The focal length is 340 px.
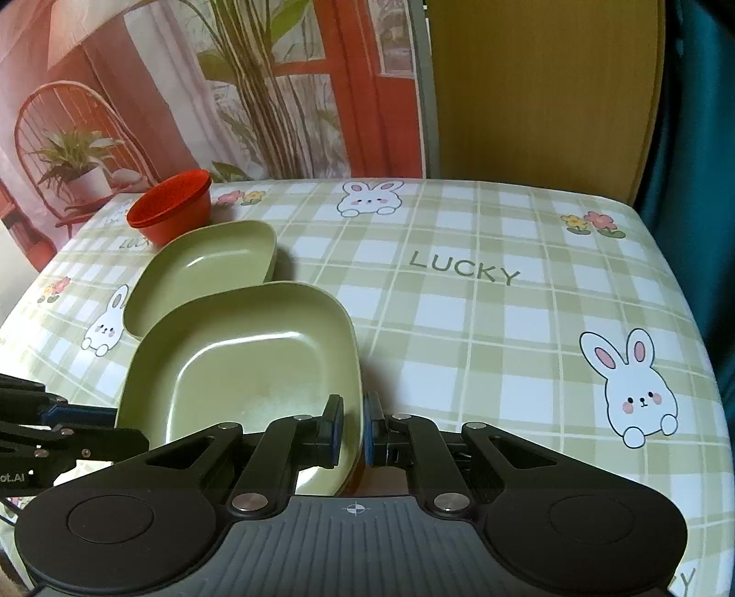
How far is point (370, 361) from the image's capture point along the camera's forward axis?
0.238 meters

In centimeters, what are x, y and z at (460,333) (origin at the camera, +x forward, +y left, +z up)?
(24.1, -7.8, -0.8)

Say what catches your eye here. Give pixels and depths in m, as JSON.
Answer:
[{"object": "checked tablecloth", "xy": [482, 322], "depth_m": 0.244}, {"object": "brown board", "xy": [541, 92], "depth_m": 0.302}]

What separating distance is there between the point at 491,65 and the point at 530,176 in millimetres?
163

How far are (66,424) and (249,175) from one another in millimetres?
506

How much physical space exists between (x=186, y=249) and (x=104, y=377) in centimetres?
16.0

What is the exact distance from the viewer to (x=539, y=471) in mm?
63

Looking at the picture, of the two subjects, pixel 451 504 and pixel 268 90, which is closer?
pixel 451 504

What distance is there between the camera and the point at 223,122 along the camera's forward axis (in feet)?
1.449

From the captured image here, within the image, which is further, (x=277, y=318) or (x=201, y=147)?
(x=201, y=147)

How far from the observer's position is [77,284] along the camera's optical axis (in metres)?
0.382

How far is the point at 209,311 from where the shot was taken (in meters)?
0.200

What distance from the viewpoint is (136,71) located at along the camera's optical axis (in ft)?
1.159

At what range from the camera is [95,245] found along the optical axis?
446 millimetres

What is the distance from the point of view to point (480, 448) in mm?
75

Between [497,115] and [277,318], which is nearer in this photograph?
[277,318]

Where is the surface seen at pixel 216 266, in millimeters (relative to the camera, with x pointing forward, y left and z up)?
(327, 138, 57)

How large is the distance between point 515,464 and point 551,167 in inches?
17.58
